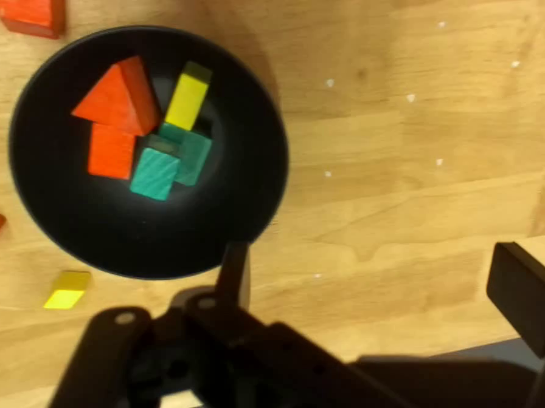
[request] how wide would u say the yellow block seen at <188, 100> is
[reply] 1.9 cm.
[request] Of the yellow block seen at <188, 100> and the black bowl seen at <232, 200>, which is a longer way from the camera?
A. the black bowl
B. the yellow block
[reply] A. the black bowl
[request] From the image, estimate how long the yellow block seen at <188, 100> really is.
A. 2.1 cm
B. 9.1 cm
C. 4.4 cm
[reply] C. 4.4 cm
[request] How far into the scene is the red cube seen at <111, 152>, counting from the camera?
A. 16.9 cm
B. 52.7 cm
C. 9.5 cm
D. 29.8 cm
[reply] D. 29.8 cm
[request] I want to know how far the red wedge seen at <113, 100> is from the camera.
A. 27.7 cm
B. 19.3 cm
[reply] A. 27.7 cm
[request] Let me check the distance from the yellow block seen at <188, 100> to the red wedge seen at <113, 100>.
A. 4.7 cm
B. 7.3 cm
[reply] A. 4.7 cm
